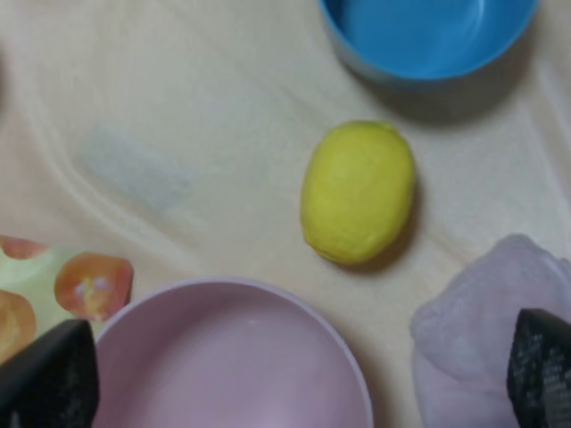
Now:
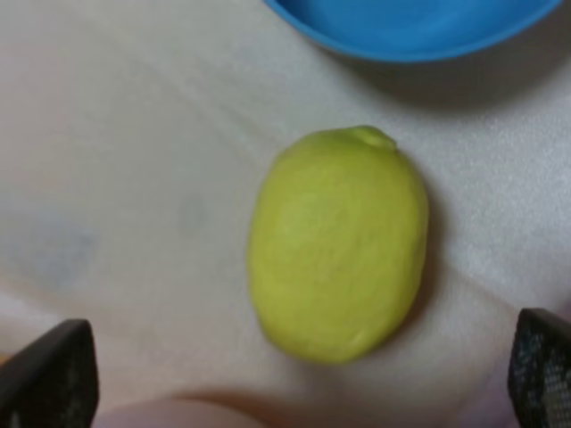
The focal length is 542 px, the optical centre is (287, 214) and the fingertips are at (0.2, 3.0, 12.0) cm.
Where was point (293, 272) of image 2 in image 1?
[336, 192]
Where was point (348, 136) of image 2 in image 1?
[373, 123]
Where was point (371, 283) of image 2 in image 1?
[381, 203]
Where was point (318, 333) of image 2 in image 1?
[346, 233]
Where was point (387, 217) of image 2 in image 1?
[394, 166]
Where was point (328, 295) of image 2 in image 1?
[356, 208]
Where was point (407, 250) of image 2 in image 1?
[404, 186]
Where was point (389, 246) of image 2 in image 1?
[394, 182]
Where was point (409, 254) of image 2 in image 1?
[405, 189]
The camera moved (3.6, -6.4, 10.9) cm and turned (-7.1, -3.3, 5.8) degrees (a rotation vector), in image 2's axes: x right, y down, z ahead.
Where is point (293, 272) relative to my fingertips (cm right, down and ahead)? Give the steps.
In image 1: (336, 192)
Lens distortion: small
Corrected for the turn = (336, 192) rotated by (7.1, 3.3, -5.8) degrees = (363, 117)
Parallax in y = 117 - 272 = -155 px
Pixels from centre = 117 - 214 = -97 px
Depth = (focal length * move down - pixels from centre * move ahead) / parallax = (542 * (-6.4) - (-97) * 10.9) / (-155) = (-3468.8 - (-1057.3)) / (-155) = -2411.5 / (-155) = 15.6 cm
Right of the camera = (x - centre x) * depth / focal length = (293 - 287) * 15.6 / 542 = 0.2 cm
Down from the camera = (y - centre y) * depth / focal length = (272 - 214) * 15.6 / 542 = 1.7 cm
From the fingertips = (right, down, depth) - fingertips = (0.2, 1.7, 15.6) - (0.2, 3.0, 12.0) = (0.0, -1.3, 3.6) cm
Between the fingers? no
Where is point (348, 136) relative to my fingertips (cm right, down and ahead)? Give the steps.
In image 1: (373, 123)
Lens distortion: small
Corrected for the turn = (373, 123) rotated by (7.1, 3.3, -5.8) degrees = (395, 41)
Parallax in y = 41 - 136 = -95 px
Pixels from centre = 41 - 214 = -173 px
Depth = (focal length * move down - pixels from centre * move ahead) / parallax = (542 * (-6.4) - (-173) * 10.9) / (-95) = (-3468.8 - (-1885.7)) / (-95) = -1583.1 / (-95) = 16.7 cm
Right of the camera = (x - centre x) * depth / focal length = (348 - 287) * 16.7 / 542 = 1.9 cm
Down from the camera = (y - centre y) * depth / focal length = (136 - 214) * 16.7 / 542 = -2.4 cm
From the fingertips = (right, down, depth) - fingertips = (1.9, -2.4, 16.7) - (0.2, 3.0, 12.0) = (1.7, -5.4, 4.7) cm
Between the fingers? no
